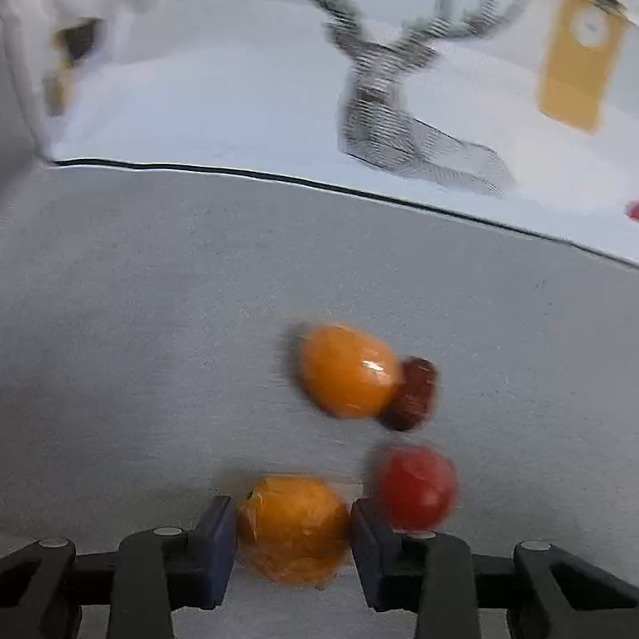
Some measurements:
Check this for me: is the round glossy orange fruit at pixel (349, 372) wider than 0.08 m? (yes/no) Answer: No.
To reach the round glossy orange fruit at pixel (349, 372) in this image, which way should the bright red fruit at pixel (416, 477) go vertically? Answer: Up.
